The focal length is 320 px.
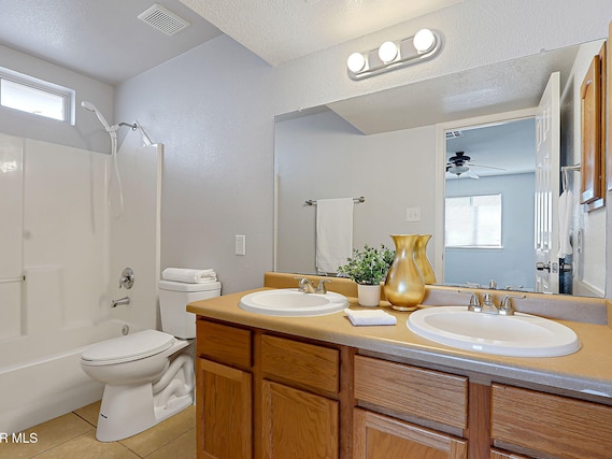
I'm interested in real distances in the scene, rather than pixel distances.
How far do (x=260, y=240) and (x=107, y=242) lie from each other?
1.63 metres

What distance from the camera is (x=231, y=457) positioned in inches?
51.8

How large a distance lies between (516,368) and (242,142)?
70.1 inches

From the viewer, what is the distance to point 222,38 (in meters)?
2.13

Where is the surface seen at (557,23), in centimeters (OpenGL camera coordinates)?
(92, 76, -118)

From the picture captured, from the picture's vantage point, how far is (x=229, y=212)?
2.09 meters

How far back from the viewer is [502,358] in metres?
0.79

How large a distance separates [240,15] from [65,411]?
2616 mm

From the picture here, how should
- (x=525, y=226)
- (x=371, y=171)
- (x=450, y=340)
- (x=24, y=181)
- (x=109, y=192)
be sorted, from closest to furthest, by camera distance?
1. (x=450, y=340)
2. (x=525, y=226)
3. (x=371, y=171)
4. (x=24, y=181)
5. (x=109, y=192)

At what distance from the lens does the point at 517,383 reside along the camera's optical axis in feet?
2.58

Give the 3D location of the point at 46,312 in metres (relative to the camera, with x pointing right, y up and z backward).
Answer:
(-1.86, -0.59, -2.33)

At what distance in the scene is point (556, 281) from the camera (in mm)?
1215

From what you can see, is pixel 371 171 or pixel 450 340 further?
pixel 371 171

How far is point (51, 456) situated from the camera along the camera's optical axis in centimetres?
169

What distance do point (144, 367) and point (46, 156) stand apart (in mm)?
1745

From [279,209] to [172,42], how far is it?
1425 mm

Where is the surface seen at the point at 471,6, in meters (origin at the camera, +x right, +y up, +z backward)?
(0.68, 0.92, -1.34)

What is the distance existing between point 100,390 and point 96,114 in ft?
7.10

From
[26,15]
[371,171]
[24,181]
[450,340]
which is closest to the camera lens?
[450,340]

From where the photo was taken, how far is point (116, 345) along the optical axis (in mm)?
1852

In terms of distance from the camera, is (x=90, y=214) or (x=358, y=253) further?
(x=90, y=214)

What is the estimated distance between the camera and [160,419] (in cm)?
198

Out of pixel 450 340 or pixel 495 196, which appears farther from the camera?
pixel 495 196
